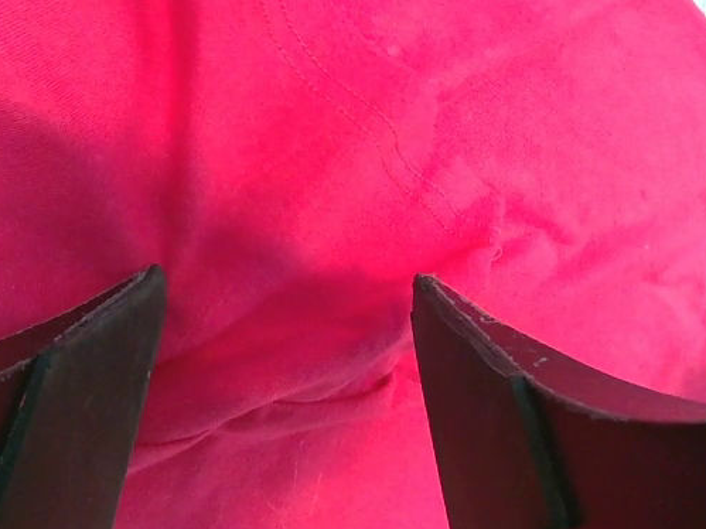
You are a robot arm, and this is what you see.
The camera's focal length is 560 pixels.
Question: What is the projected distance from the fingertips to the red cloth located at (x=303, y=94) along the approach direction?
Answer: Still 4.9 cm.

